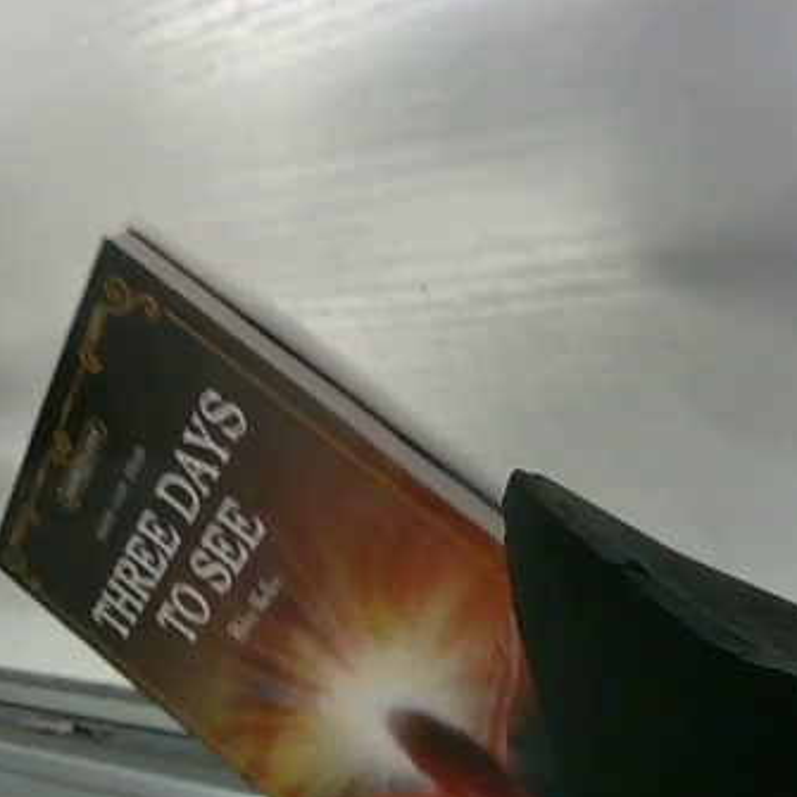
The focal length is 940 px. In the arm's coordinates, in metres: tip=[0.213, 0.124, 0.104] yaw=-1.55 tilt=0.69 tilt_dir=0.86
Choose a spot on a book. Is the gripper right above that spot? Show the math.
Book: at (267, 553)
Going straight down, the gripper lands at: (431, 333)
Offset right in the image ≈ -0.040 m
Offset up in the image ≈ -0.070 m
Image right, in the arm's axes = (cos(yaw), sin(yaw)) = (cos(-1.55), sin(-1.55)) = (0.021, -1.000)
Image up, in the arm's axes = (-sin(yaw), cos(yaw)) = (1.000, 0.021)
Move = offset right × image right + offset up × image up = -0.040 × (0.021, -1.000) + (-0.070) × (1.000, 0.021) = (-0.071, 0.039) m
New position = tip + move = (0.213, 0.124) + (-0.071, 0.039) = (0.142, 0.163) m
Length of the move = √((-0.071)² + 0.039²) = 0.081 m
Lined up (within 0.02 m)? 0.081 ≥ 0.02, so no
